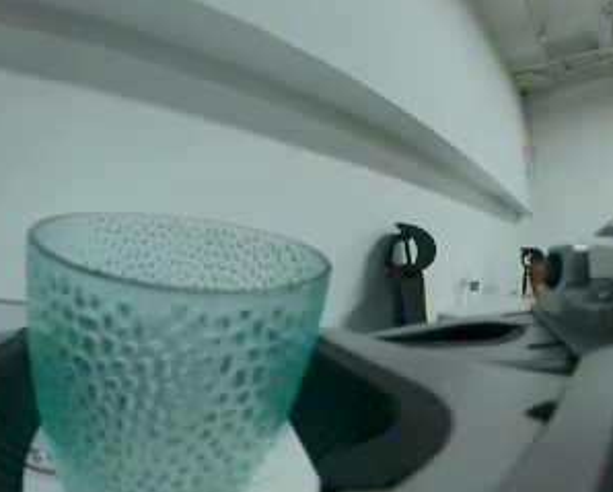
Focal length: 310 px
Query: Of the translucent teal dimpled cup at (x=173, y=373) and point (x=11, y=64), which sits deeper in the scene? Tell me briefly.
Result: Point (x=11, y=64) is deeper.
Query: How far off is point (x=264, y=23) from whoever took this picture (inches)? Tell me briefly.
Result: It's 19.7 inches away.
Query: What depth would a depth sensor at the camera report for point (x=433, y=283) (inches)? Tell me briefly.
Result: Point (x=433, y=283) sits about 61.0 inches away.
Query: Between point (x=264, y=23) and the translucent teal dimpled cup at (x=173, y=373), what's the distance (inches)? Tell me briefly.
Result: Looks like 24.6 inches.
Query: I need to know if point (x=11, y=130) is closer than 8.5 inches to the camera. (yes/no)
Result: No.
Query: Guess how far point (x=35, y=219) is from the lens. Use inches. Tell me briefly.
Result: About 14.3 inches.
